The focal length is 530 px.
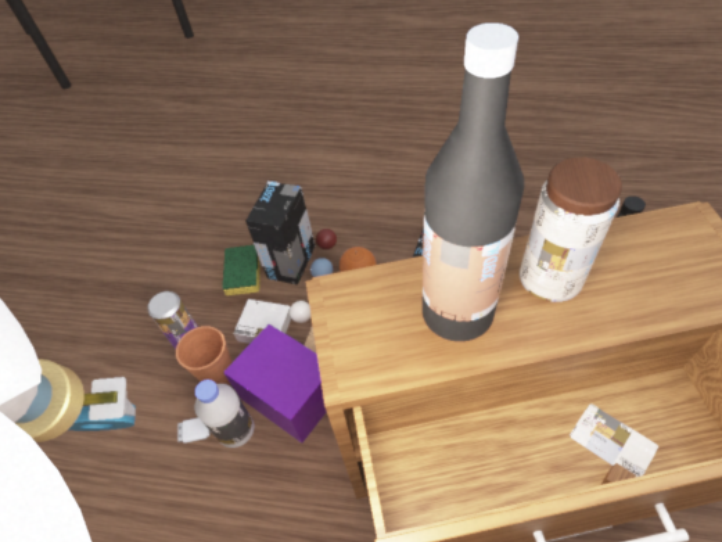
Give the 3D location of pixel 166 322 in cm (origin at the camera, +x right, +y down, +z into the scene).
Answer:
(-31.4, 8.3, 85.9)

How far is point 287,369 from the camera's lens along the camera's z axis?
2.655ft

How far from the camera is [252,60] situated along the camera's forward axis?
4.994 feet

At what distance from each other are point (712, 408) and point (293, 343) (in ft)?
1.876

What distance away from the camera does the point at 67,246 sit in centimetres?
114.2

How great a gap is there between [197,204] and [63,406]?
804mm

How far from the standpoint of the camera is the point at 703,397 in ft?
2.102

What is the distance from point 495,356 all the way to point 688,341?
25.8 cm

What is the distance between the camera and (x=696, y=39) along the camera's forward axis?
4.647 feet

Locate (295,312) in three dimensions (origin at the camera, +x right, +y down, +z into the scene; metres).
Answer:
(-0.117, 0.074, 0.949)

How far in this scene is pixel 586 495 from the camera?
455 mm

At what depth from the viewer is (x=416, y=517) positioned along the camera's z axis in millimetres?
589

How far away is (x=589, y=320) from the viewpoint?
54.0 cm

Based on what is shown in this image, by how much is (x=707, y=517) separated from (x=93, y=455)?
0.928 meters

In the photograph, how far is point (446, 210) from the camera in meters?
0.397

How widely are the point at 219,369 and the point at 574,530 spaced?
1.822 ft

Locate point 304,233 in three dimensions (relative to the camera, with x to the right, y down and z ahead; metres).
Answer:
(-0.108, -0.071, 1.010)

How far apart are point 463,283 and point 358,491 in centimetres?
43.3
